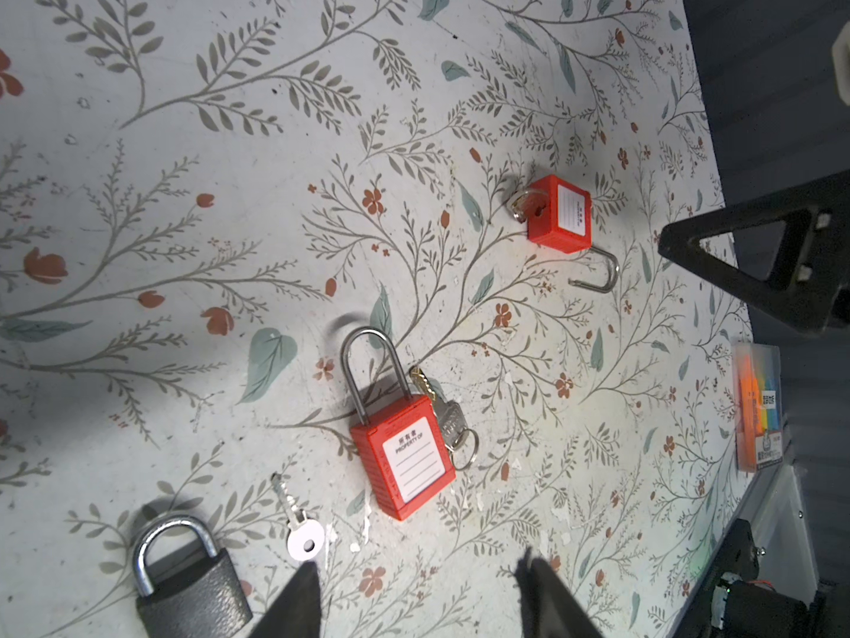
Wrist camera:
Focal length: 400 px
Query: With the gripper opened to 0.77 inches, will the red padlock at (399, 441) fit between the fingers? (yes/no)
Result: no
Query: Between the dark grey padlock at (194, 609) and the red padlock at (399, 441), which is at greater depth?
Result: the red padlock
